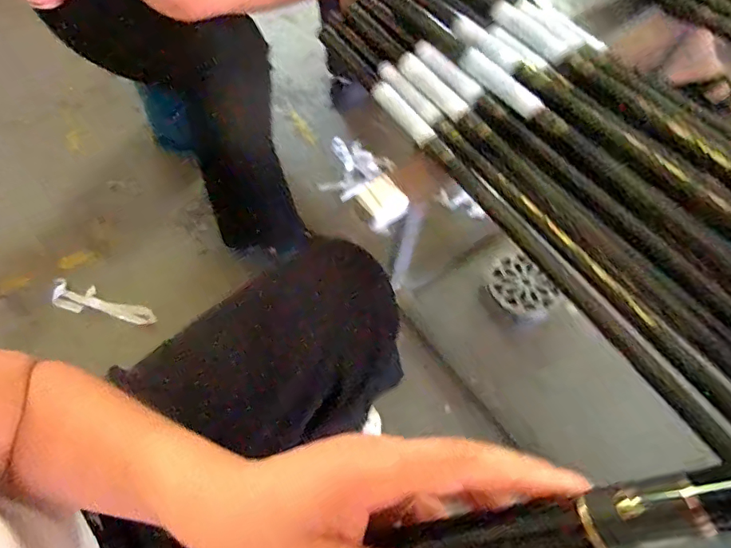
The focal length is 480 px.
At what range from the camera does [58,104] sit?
1.168 meters

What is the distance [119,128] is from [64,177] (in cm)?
18.1

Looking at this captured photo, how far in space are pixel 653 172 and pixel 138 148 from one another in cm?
105.4

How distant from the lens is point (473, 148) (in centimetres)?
46.2

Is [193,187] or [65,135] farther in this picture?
[65,135]

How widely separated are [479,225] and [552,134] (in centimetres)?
60.7

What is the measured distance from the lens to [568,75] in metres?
0.491

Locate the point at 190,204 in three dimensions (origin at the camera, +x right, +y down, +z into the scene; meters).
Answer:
(-0.393, -0.155, 1.030)

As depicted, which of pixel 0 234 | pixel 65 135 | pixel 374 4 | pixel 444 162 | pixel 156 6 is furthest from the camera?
pixel 65 135

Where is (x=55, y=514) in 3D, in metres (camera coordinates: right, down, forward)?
(-0.200, 0.155, 0.289)

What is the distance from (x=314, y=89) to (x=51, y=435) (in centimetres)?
113.2

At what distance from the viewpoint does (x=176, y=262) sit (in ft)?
3.304

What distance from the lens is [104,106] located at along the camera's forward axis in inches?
45.65

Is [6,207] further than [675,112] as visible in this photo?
Yes

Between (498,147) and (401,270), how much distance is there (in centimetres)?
47.6

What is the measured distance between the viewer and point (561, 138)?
0.449 m

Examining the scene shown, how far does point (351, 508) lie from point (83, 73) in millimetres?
1395

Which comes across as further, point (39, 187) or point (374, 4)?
point (39, 187)

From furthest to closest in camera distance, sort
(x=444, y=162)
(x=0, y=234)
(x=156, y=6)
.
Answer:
(x=0, y=234)
(x=156, y=6)
(x=444, y=162)

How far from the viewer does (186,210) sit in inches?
40.52

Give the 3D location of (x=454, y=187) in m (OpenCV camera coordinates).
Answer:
(0.188, -0.189, 1.070)

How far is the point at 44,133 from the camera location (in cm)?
114.4

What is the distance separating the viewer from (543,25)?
521mm
